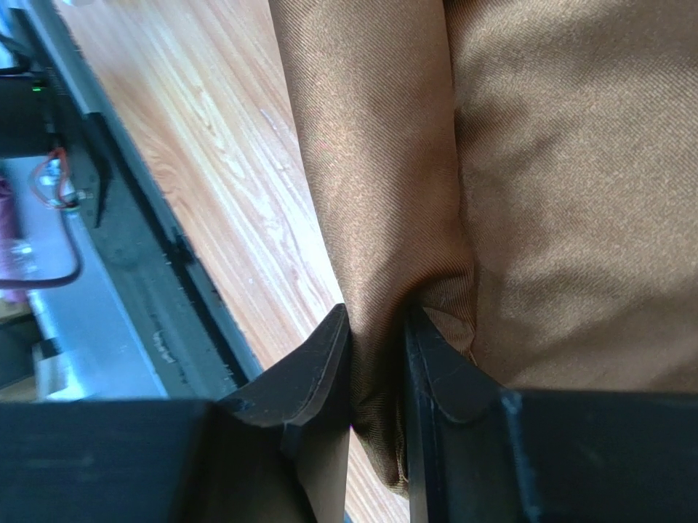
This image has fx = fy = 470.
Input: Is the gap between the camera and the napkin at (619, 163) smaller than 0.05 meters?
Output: no
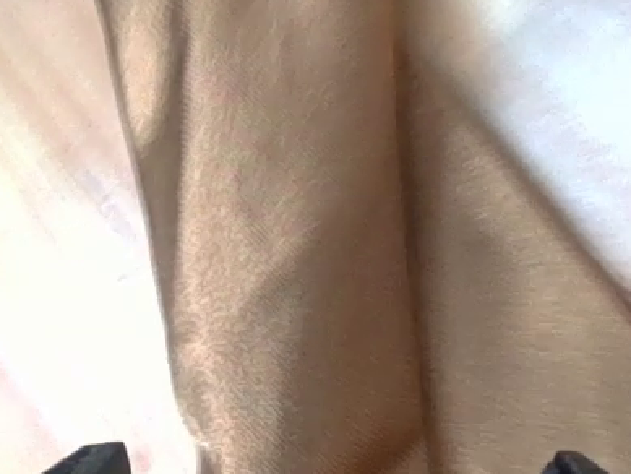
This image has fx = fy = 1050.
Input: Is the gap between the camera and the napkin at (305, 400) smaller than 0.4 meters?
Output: yes
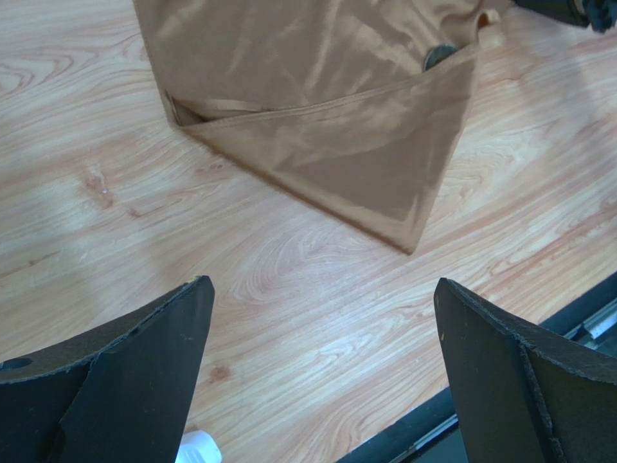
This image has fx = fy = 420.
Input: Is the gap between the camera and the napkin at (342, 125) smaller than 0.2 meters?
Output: no
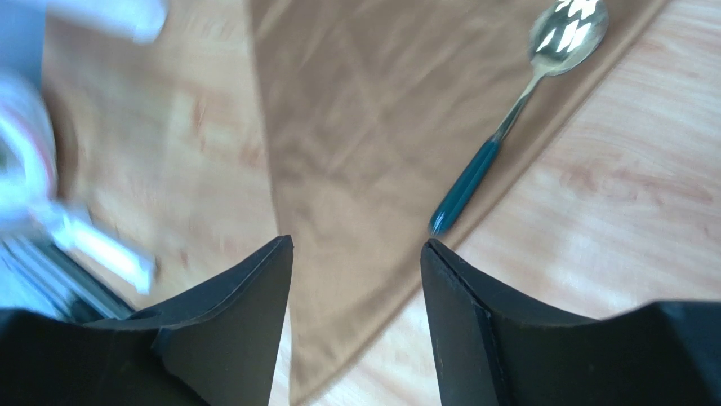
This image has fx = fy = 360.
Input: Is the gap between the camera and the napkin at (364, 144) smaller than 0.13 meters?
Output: no
